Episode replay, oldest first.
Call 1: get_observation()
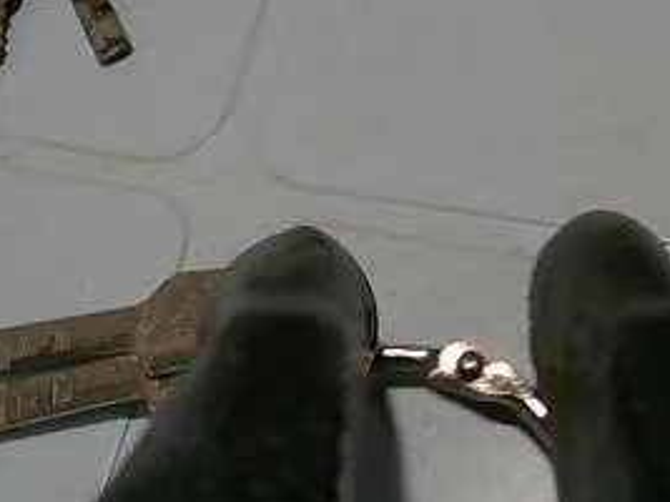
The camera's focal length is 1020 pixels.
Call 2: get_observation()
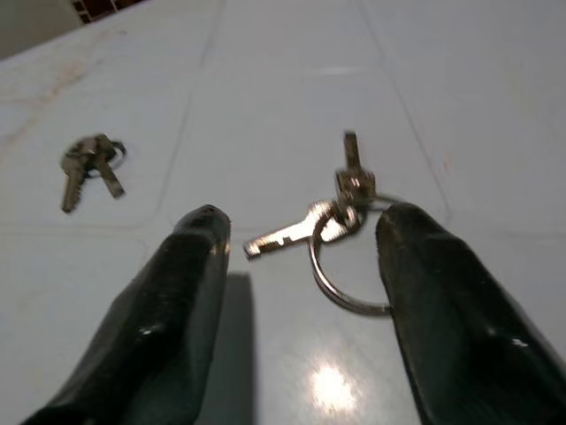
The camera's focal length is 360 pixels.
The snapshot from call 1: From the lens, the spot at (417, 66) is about 13.9 centimetres away.
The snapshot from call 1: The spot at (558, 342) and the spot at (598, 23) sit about 5.3 centimetres from each other.
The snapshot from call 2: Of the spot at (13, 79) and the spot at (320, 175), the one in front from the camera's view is the spot at (320, 175).
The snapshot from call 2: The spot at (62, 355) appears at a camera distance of 10.7 centimetres.
